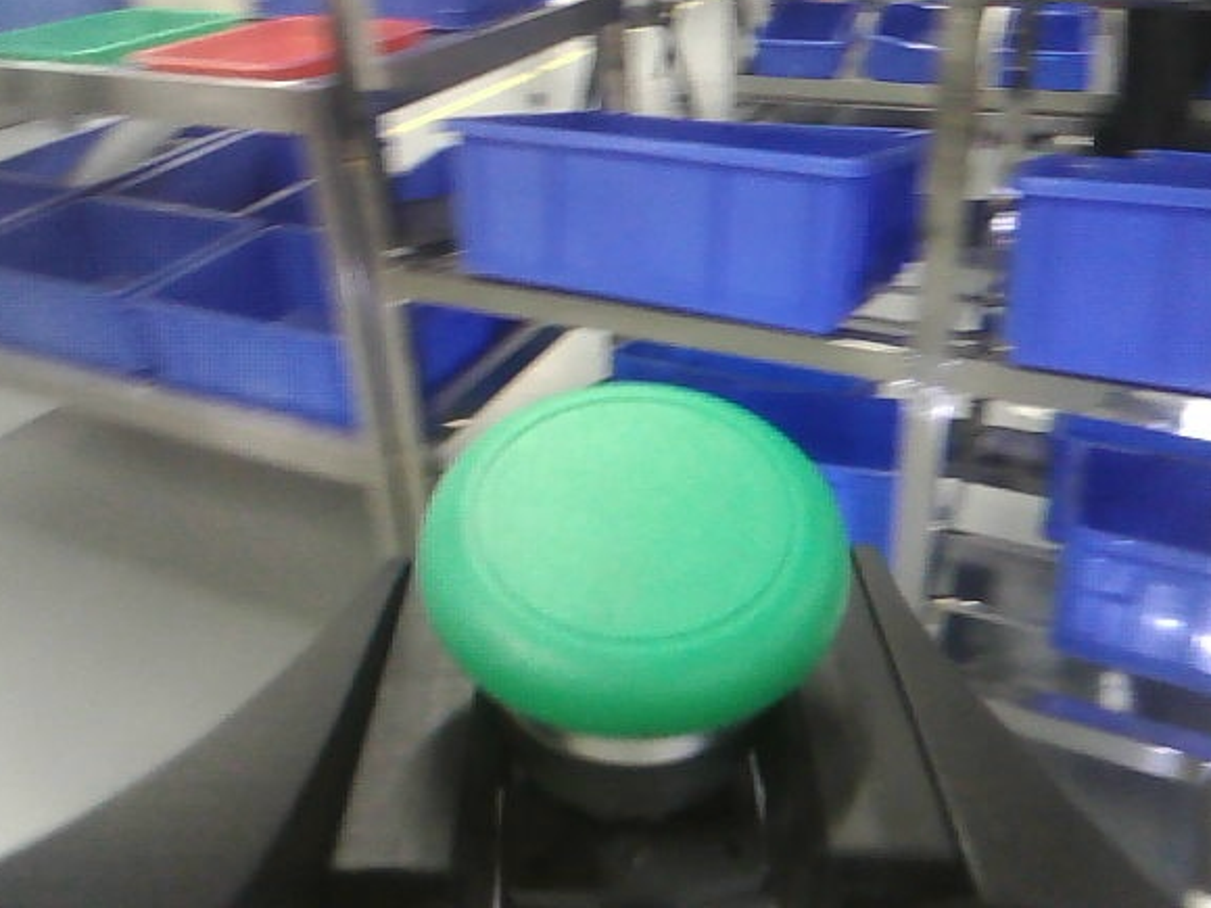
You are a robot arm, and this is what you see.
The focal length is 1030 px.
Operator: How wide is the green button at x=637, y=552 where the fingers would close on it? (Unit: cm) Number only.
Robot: 3.7
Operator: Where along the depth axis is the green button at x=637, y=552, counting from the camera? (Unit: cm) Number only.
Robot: 8.8
